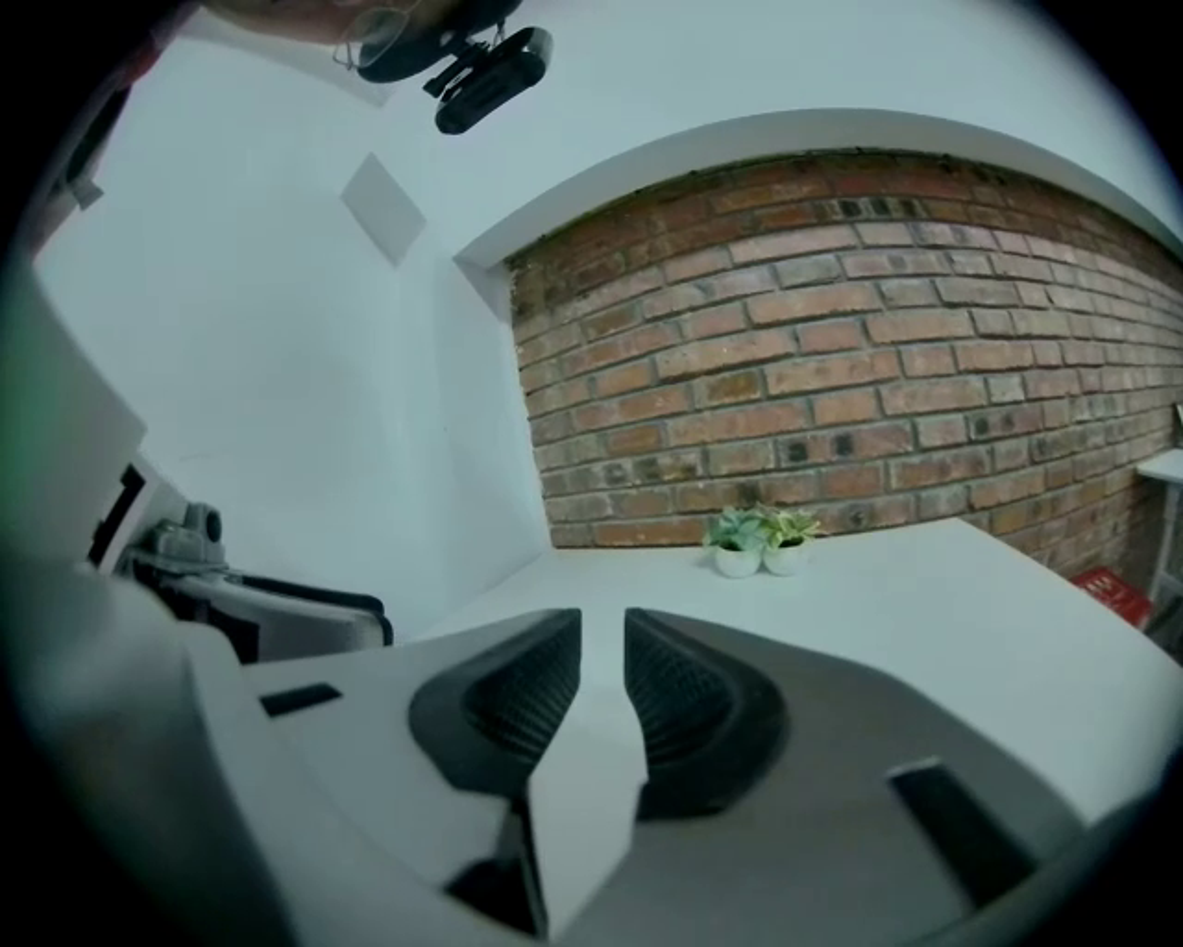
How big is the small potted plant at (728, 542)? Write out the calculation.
True span ≈ 7.4 cm
Edge pixels: (704, 539), (761, 547)
Apparent span = √((761 − 704)² + (547 − 539)²) = 58 px
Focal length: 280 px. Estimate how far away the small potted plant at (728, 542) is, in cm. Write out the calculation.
Depth = focal length × true span ÷ apparent span = 280 × 7.4 ÷ 58 = 35.7 cm
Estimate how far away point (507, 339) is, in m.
0.59
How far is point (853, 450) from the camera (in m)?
0.35
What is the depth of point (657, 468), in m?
0.50
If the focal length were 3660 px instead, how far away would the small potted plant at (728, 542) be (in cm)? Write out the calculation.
Depth = focal length × true span ÷ apparent span = 3660 × 7.4 ÷ 58 = 467.0 cm
